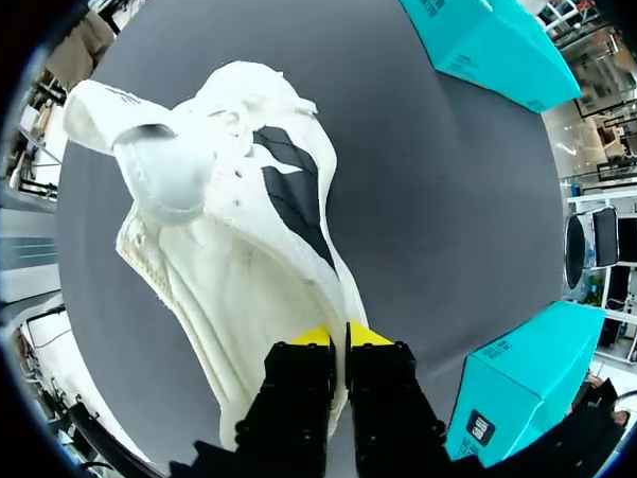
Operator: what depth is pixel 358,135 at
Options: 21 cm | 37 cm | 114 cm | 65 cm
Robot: 21 cm
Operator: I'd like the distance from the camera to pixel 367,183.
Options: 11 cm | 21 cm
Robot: 21 cm
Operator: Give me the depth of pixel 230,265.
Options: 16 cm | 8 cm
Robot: 16 cm
